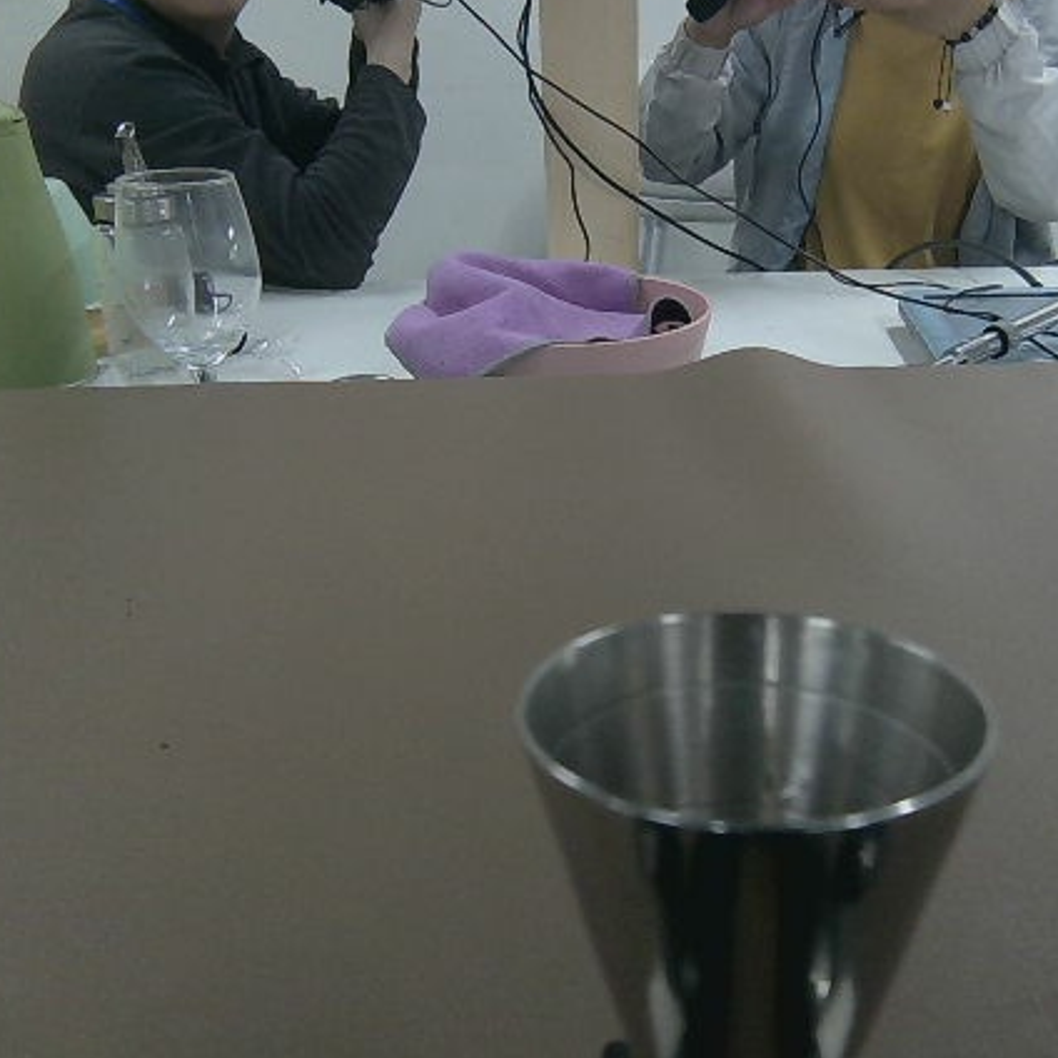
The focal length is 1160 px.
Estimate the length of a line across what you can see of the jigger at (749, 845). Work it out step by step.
True size ≈ 4.9 cm
Edges: (560, 845), (946, 845)
Size in the image = 946 - 560 = 386 px
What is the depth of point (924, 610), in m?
0.380
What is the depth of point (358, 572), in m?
0.405
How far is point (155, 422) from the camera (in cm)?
54.3
